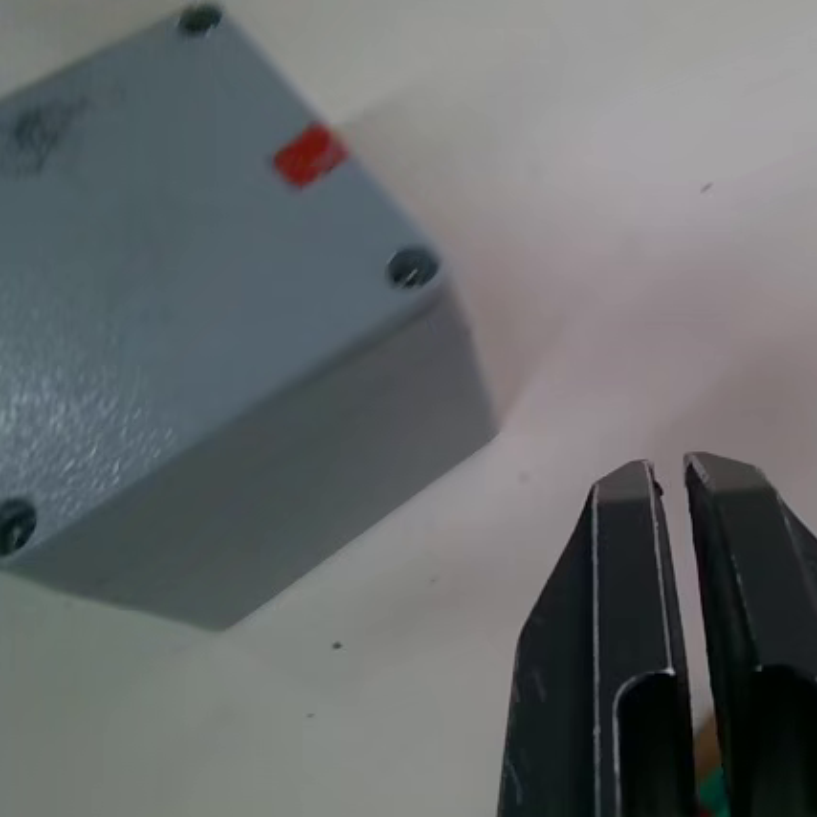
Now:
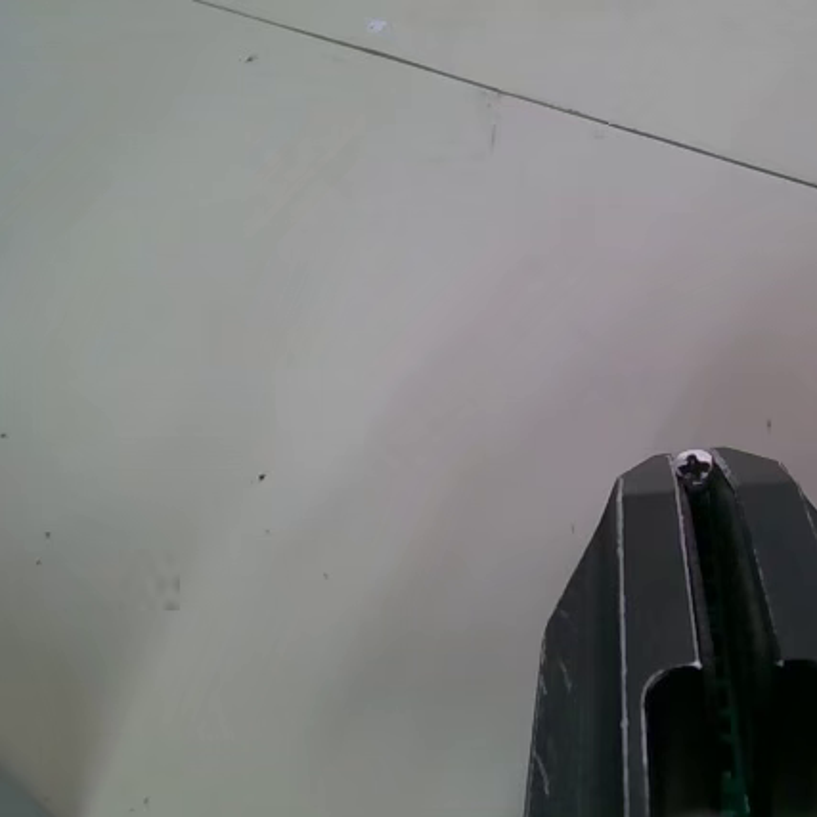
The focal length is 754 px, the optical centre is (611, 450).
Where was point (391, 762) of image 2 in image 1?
[780, 418]
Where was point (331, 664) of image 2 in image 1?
[748, 349]
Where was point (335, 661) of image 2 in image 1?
[751, 347]
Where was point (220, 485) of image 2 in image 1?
[684, 208]
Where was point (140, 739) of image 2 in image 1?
[608, 347]
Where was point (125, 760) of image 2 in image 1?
[595, 356]
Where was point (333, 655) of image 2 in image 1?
[750, 344]
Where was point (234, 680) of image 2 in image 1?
[678, 334]
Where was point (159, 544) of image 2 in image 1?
[634, 231]
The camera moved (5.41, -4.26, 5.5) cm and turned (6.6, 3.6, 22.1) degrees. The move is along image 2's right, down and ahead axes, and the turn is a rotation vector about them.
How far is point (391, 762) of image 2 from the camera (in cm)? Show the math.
Match in image 1: (780, 418)
Lens distortion: small
With the camera's turn undone = (780, 418) rotated by (-6.6, -3.6, -22.1) degrees = (724, 451)
Shift in x = 724 − 391 = 333 px
Pixels from centre = 724 − 611 = 113 px
Depth = (focal length × move right − pixels from centre × move ahead) / shift = (754 × 5.41 − 113 × 5.5) / 333 = (4079.14 − 621.5) / 333 = 3457.64 / 333 = 10.4 cm
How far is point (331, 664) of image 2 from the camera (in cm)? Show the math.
Match in image 1: (748, 349)
Lens distortion: small
With the camera's turn undone = (748, 349) rotated by (-6.6, -3.6, -22.1) degrees = (669, 401)
Shift in x = 669 − 331 = 338 px
Pixels from centre = 669 − 611 = 58 px
Depth = (focal length × move right − pixels from centre × move ahead) / shift = (754 × 5.41 − 58 × 5.5) / 338 = (4079.14 − 319) / 338 = 3760.14 / 338 = 11.1 cm
